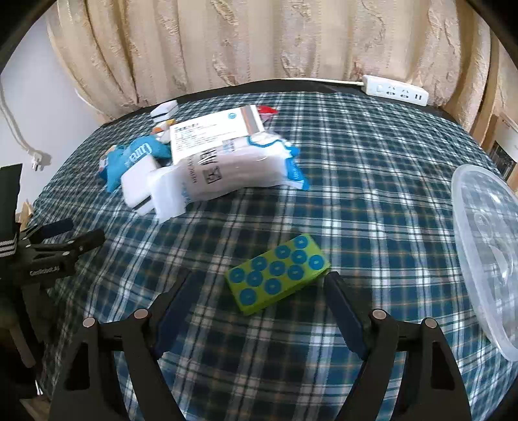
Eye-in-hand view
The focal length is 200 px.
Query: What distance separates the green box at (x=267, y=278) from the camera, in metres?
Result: The camera is 0.115 m from the green box at (x=267, y=278).
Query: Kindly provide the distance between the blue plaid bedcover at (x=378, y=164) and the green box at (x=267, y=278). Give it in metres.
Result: That's roughly 0.172 m.
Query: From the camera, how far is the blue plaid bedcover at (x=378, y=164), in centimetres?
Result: It's roughly 18.4 cm from the lens.
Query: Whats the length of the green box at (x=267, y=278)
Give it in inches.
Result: I'd say 2.4 in.
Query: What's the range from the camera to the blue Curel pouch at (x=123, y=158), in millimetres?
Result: I'd estimate 205 mm.
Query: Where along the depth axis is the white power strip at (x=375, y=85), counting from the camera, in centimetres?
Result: The depth is 31.0 cm.
